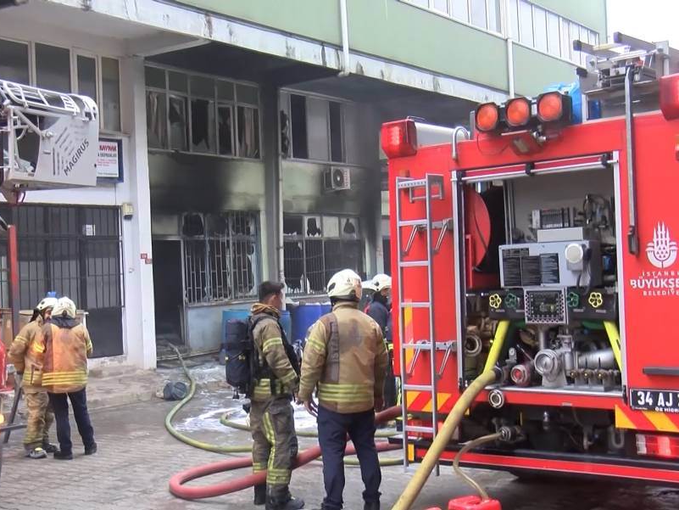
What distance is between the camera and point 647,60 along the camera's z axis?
4.90 meters

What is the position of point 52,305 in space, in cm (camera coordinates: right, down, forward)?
(-280, 50, 857)

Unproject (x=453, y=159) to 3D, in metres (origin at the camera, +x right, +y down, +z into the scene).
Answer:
(0.73, -0.60, 5.58)

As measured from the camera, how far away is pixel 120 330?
13.6 meters

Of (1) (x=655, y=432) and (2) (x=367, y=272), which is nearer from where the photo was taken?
(1) (x=655, y=432)

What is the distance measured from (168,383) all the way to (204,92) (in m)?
5.70

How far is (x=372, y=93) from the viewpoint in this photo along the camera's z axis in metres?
18.5

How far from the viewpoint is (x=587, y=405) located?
16.2 ft

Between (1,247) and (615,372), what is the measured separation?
9.35 metres

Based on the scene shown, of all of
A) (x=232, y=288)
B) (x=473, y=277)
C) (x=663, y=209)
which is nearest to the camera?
(x=663, y=209)

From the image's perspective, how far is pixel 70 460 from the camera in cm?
838

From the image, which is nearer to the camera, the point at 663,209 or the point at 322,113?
the point at 663,209

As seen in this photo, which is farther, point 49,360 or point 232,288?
point 232,288

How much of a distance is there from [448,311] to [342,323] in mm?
723

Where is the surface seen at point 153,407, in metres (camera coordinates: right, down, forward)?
(-2.44, 1.99, 11.47)

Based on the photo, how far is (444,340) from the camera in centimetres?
562

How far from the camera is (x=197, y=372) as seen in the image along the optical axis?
1373cm

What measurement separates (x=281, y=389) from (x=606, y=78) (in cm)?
302

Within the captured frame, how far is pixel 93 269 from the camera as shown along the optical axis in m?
13.3

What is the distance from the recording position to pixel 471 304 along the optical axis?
5.67 m

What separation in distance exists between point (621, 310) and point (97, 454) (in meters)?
5.72

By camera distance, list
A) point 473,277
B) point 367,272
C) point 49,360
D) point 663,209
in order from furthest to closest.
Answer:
point 367,272
point 49,360
point 473,277
point 663,209

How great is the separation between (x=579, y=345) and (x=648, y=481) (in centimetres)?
90
